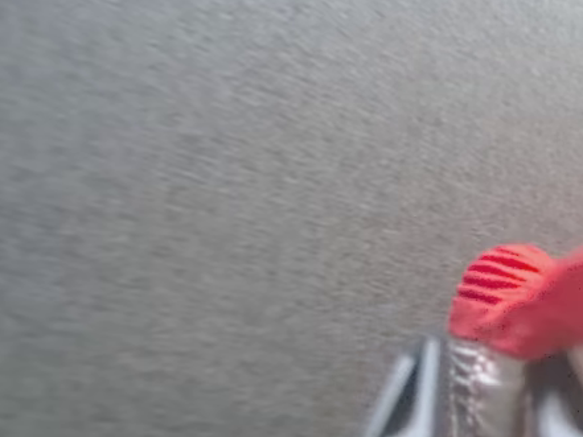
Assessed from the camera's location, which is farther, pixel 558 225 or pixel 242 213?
pixel 558 225

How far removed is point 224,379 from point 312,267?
3.0cm

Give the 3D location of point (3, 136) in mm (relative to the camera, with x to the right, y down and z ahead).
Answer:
(-48, -13, 131)

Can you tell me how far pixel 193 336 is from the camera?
125mm

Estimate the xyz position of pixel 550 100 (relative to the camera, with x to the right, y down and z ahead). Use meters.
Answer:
(0.080, -0.038, 0.195)

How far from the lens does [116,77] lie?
0.474 feet

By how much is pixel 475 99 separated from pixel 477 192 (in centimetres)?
3.2

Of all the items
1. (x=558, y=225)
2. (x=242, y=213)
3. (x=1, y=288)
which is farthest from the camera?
(x=558, y=225)

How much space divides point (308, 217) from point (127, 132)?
37 mm

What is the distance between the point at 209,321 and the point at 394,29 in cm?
9.9

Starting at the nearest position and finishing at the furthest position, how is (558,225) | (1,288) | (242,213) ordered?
1. (1,288)
2. (242,213)
3. (558,225)

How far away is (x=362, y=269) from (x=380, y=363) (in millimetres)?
21

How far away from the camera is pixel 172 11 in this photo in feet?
0.52

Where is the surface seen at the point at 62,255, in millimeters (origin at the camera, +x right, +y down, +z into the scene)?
(-37, 7, 125)

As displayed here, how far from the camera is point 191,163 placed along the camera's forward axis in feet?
0.46

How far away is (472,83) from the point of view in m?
0.18

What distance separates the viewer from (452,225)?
157 millimetres

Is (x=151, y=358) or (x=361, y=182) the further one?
(x=361, y=182)

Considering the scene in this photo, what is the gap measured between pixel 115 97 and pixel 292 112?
36 millimetres

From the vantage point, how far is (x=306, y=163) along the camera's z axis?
5.94 inches

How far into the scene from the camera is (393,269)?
0.478ft

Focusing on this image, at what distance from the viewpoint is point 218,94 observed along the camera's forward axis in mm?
151
